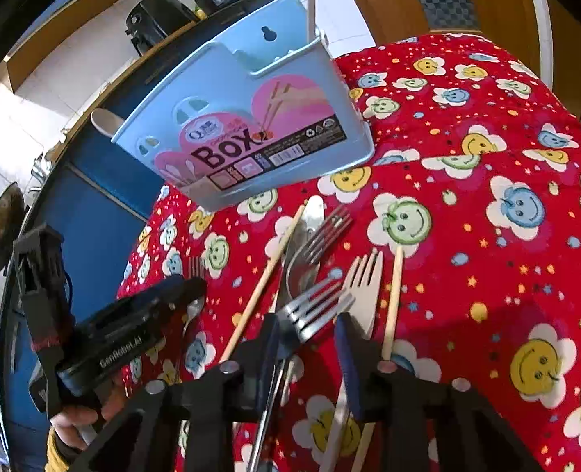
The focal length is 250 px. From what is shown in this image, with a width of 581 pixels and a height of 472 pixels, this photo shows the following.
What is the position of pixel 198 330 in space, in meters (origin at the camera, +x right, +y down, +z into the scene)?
(-0.076, 0.075, 0.184)

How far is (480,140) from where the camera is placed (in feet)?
0.45

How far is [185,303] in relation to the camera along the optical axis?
18.7 cm

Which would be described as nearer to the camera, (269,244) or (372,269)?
(372,269)

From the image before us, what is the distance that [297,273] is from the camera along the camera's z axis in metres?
0.15

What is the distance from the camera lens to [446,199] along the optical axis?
12.2 cm

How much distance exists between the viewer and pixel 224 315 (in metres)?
0.18

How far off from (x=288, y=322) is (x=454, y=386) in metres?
0.09

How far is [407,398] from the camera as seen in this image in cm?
5.7

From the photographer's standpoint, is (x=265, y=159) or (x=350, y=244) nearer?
(x=350, y=244)

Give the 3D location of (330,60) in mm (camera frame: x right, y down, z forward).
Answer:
(24, -116, 135)

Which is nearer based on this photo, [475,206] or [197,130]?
[475,206]

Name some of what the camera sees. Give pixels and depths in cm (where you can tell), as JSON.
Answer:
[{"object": "metal fork", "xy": [315, 306], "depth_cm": 13.4}, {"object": "chopstick", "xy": [311, 1]}, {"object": "wooden door", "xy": [439, 1]}, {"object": "pale wooden fork", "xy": [365, 287], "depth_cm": 12.8}, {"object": "pale spoon", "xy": [100, 121]}, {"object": "knife", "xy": [304, 234], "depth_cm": 17.0}]

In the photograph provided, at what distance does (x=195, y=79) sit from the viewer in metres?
0.13

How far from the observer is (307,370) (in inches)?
4.91

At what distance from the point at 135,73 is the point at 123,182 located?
1.019 ft

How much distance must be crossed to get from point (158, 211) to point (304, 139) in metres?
0.28

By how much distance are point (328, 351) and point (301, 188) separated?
11.8 cm
